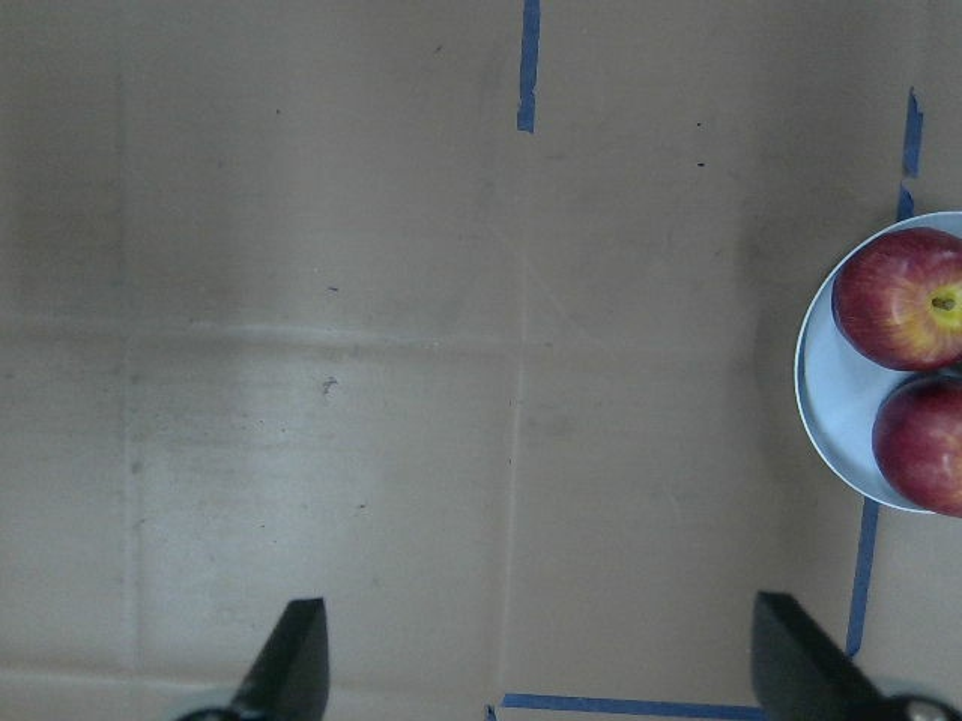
Sideways and up-down adjustment to point the claw at the apple at (896, 292)? Use m.
right 0.201; up 0.073
Give the fingertip-relative position of the plate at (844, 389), gripper frame. Use m.
right 0.208; up 0.013; forward 0.275
would 0.3 meters of forward travel leave the gripper short of the apple at (896, 292)
No.
